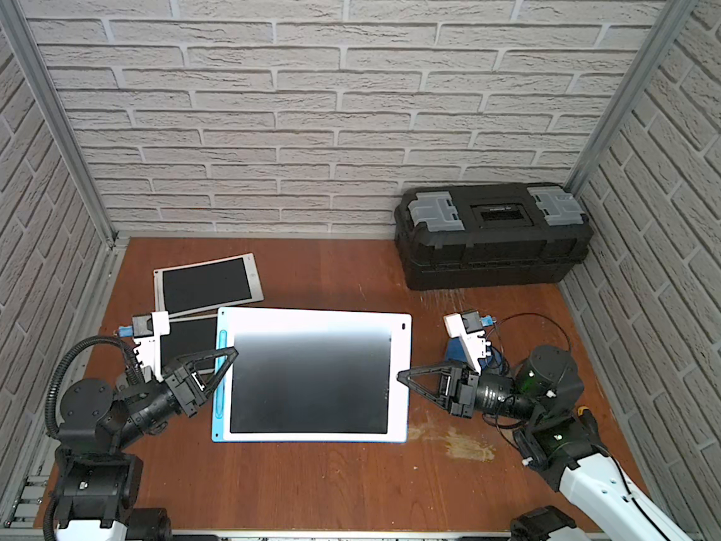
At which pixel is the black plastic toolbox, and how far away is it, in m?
(499, 235), 1.001 m
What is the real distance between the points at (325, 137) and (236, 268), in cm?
39.2
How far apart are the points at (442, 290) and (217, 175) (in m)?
0.623
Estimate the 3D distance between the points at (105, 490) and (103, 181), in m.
0.833
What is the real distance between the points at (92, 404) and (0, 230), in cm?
50.3
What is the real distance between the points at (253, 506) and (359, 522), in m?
0.188
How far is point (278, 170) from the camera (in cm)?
112.2
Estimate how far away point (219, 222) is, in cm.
124.0
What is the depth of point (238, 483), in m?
0.837
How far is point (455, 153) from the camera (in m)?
1.080
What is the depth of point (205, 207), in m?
1.198
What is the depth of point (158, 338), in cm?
59.5
